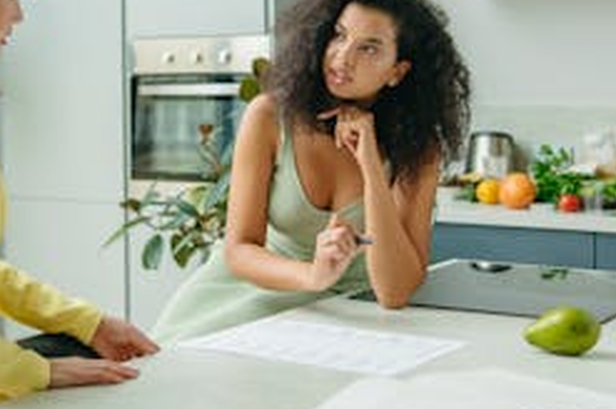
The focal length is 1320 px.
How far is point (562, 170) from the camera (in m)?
3.799
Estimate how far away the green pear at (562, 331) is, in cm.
173.6
